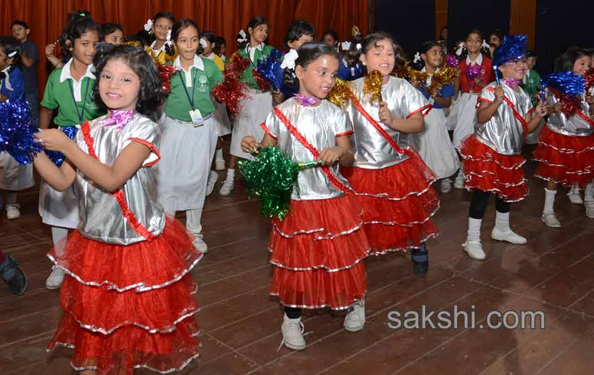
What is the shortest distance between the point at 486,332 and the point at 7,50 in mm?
3582

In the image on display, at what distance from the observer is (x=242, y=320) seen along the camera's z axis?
11.4 feet

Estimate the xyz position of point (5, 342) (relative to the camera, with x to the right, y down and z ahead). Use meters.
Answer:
(-1.48, 0.79, 3.20)

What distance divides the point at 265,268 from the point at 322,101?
61.5 inches

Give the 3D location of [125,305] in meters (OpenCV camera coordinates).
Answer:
(-0.67, 0.46, 2.45)

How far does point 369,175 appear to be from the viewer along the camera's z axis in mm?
3697

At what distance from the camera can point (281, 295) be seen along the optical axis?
3082mm

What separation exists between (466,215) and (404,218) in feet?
6.46

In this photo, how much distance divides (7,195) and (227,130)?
2314 mm

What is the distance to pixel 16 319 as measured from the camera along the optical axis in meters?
3.46

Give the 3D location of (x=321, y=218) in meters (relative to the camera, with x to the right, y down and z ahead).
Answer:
(0.12, 0.15, 2.99)

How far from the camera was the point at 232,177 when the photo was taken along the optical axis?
628 centimetres

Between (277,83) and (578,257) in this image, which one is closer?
(277,83)

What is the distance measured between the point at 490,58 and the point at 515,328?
4.32 m

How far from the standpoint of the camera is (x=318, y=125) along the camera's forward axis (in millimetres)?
2998

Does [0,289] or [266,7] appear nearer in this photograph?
[0,289]

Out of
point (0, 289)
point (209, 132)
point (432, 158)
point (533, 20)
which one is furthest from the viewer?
point (533, 20)

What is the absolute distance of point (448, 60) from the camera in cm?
595

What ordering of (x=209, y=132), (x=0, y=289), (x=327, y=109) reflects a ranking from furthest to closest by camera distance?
(x=209, y=132)
(x=0, y=289)
(x=327, y=109)

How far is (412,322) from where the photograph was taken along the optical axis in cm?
344

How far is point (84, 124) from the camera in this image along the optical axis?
2516 millimetres

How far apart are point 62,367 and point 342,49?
2710 millimetres

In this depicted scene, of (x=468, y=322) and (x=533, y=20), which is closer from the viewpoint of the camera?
(x=468, y=322)
